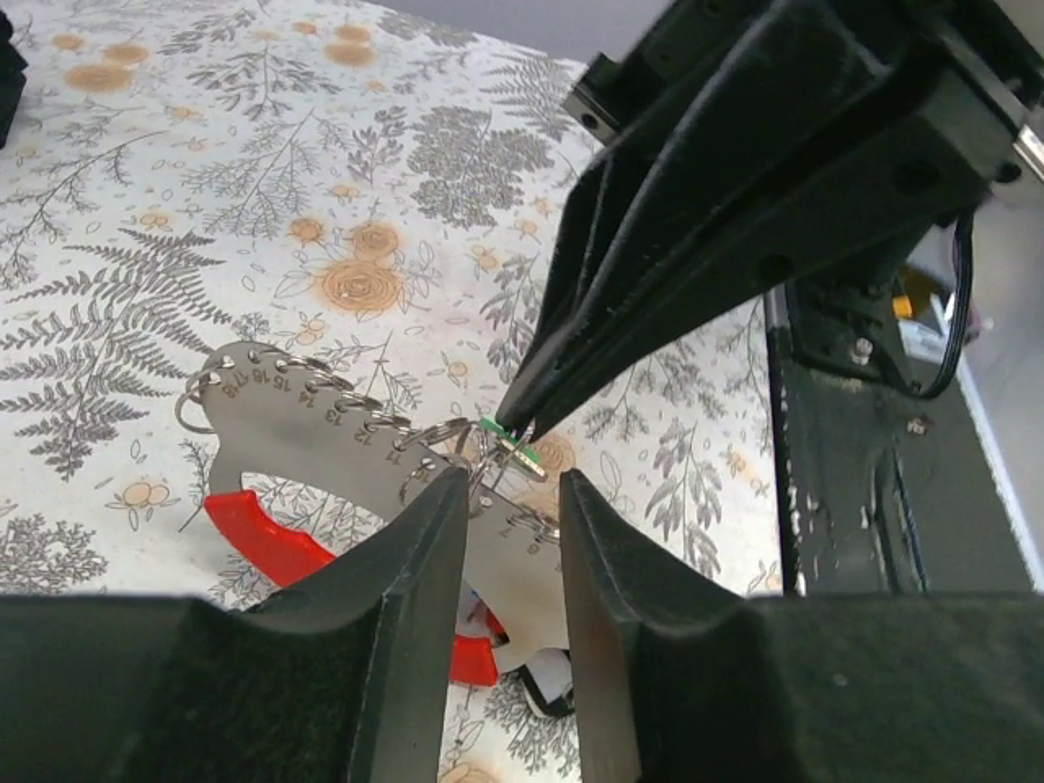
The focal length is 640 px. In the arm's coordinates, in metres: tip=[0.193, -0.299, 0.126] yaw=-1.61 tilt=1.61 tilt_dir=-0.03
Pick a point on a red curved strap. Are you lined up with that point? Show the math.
Red curved strap: pixel (287, 555)
Where the gripper would land, going straight down: (474, 607)
Error right in the picture ≈ -0.064 m
Error up in the picture ≈ 0.019 m
Picture right, in the arm's axes = (cos(yaw), sin(yaw)) = (cos(-1.61), sin(-1.61)) = (-0.039, -0.999)
Picture up, in the arm's axes = (-sin(yaw), cos(yaw)) = (0.999, -0.039)
Move = error right × picture right + error up × picture up = -0.064 × (-0.039, -0.999) + 0.019 × (0.999, -0.039) = (0.021, 0.063) m
Target = tip + move = (0.193, -0.299) + (0.021, 0.063) = (0.214, -0.236) m
Length of the move = √(0.021² + 0.063²) = 0.066 m
Lined up (within 0.02 m)? 0.066 ≥ 0.02, so no
